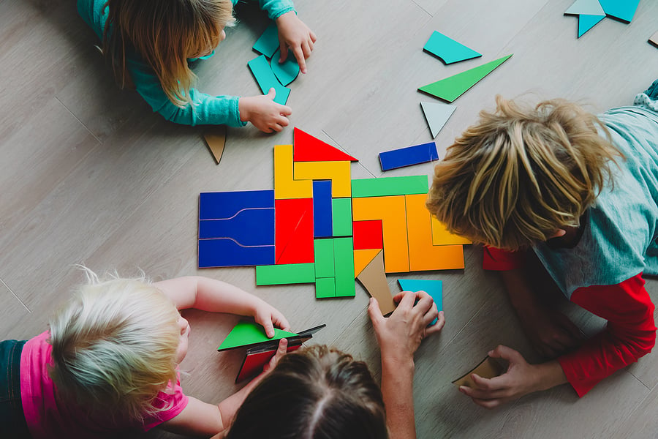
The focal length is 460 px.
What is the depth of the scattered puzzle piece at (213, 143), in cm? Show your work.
Opposite edges: (221, 126), (217, 164)
Real size ≈ 8.9 cm
Size in the image = √((221 - 217)² + (164 - 126)²) = 38 px
Depth = focal length · real size / size in the image = 460 · 8.9 / 38 = 107.7 cm
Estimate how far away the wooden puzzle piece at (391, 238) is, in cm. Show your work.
Opposite edges: (386, 196), (386, 272)
Real size ≈ 16.9 cm
Size in the image = 272 - 196 = 76 px
Depth = focal length · real size / size in the image = 460 · 16.9 / 76 = 102.3 cm
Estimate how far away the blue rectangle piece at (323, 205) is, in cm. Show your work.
Opposite edges: (322, 180), (323, 238)
Real size ≈ 12.9 cm
Size in the image = √((323 - 322)² + (238 - 180)²) = 58 px
Depth = focal length · real size / size in the image = 460 · 12.9 / 58 = 102.3 cm
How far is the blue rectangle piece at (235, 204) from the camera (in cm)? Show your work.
Opposite edges: (199, 206), (274, 203)
Real size ≈ 16.8 cm
Size in the image = √((274 - 199)² + (206 - 203)²) = 75 px
Depth = focal length · real size / size in the image = 460 · 16.8 / 75 = 103.0 cm
